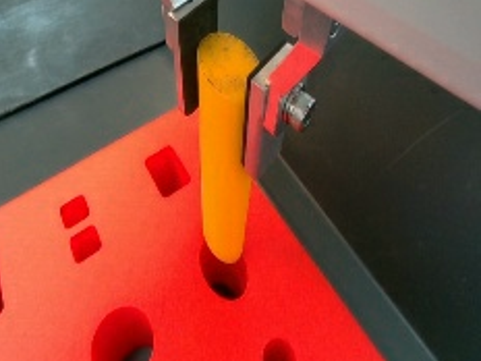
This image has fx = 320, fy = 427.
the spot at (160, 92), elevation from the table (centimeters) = 0.0
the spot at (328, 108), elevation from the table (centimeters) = 5.3
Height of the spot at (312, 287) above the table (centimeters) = 4.9
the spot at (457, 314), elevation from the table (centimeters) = 2.8
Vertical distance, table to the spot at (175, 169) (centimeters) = 3.5
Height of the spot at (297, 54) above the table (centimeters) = 16.9
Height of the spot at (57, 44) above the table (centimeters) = 2.8
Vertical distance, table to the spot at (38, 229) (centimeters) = 4.9
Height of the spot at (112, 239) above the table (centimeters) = 5.0
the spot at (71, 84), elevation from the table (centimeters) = 0.0
